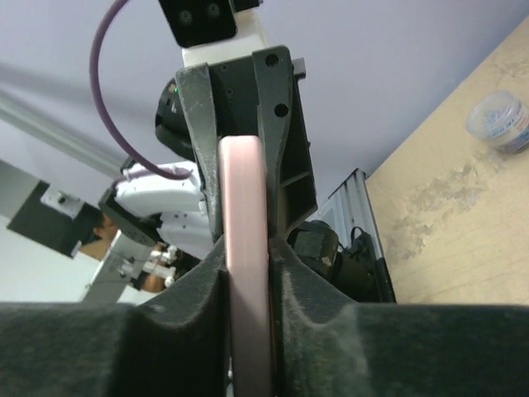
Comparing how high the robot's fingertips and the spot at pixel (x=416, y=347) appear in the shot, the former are higher.
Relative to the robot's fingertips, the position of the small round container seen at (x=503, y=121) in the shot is higher.
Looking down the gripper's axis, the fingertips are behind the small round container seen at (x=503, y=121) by 240 mm.
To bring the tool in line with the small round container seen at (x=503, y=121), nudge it right.
